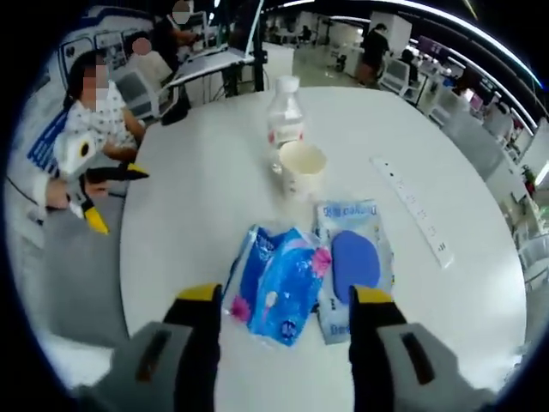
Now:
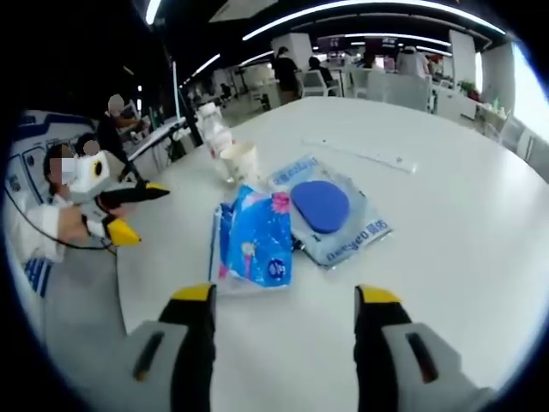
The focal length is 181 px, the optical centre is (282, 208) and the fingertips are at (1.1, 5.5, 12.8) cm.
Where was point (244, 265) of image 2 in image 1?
[262, 316]
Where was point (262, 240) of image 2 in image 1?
[287, 296]
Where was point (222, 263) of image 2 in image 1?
[241, 297]
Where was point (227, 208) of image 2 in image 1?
[265, 235]
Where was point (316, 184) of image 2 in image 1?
[362, 241]
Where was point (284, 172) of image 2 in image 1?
[339, 207]
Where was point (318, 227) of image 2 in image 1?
[340, 296]
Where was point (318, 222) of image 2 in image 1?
[342, 290]
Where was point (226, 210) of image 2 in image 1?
[263, 236]
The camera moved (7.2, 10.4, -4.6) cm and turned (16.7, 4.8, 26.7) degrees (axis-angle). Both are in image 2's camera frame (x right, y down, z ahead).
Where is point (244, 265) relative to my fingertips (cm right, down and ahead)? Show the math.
Match in image 1: (262, 316)
Lens distortion: too large to triangulate
Depth ≈ 17.1 cm
Right of the camera ≈ -3.9 cm
Down from the camera ≈ 5.7 cm
Offset = (right, down, depth) − fingertips = (-3.9, 5.7, 17.1) − (1.1, 5.5, 12.8) = (-5.0, 0.2, 4.3) cm
Would closing now pinch that exact spot? no
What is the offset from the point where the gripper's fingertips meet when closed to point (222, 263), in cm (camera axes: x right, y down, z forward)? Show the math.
Match in image 1: (241, 297)
Lens distortion: small
With the camera's turn undone = (241, 297) rotated by (-16.7, -4.8, -26.7) degrees = (284, 393)
Parallax in y = 393 − 263 = 130 px
Pixels from centre = 393 − 208 = 185 px
Depth = (focal length × move down − pixels from centre × move ahead) ÷ parallax = (181 × 10.4 − 185 × (-4.6)) ÷ 130 = (1882.4 − (-851)) ÷ 130 = 2733.4 ÷ 130 = 21.0 cm
Right of the camera ≈ -7.5 cm
Down from the camera ≈ 6.9 cm
Offset = (right, down, depth) − fingertips = (-7.5, 6.9, 21.0) − (1.1, 5.5, 12.8) = (-8.6, 1.4, 8.2) cm
Would closing now pinch that exact spot? no
